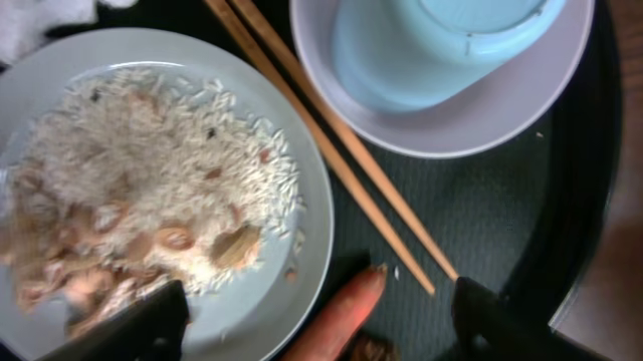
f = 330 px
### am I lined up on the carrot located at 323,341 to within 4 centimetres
no

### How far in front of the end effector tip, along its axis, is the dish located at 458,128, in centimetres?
7.1 centimetres

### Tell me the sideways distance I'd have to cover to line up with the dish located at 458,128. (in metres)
0.062 metres right

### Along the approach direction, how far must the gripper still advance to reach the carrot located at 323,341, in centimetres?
5.0 centimetres

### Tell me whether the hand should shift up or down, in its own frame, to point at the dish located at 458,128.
up

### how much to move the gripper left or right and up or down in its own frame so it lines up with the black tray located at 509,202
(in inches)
4.4 inches right, 0.9 inches down

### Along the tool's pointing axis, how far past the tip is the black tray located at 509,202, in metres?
0.096 metres

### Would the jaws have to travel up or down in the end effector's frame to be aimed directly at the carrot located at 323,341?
down

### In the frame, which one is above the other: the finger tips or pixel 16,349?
the finger tips

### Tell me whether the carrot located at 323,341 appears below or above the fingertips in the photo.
below

